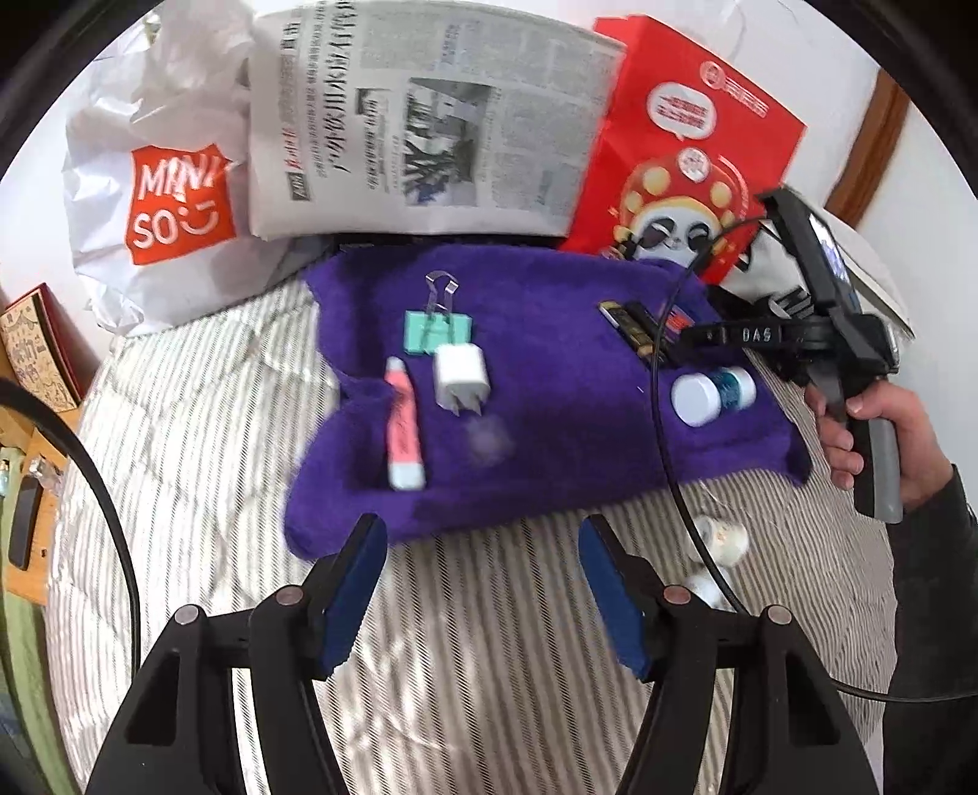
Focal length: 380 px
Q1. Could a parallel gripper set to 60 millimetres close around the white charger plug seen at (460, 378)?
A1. Yes.

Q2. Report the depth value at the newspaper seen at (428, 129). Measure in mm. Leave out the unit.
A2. 203

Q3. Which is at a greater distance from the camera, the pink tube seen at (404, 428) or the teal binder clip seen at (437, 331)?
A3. teal binder clip

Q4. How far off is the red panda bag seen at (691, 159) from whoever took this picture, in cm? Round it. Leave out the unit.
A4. 24

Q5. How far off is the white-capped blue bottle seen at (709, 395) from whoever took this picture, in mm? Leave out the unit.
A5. 228

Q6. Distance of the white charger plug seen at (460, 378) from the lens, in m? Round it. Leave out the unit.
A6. 0.21

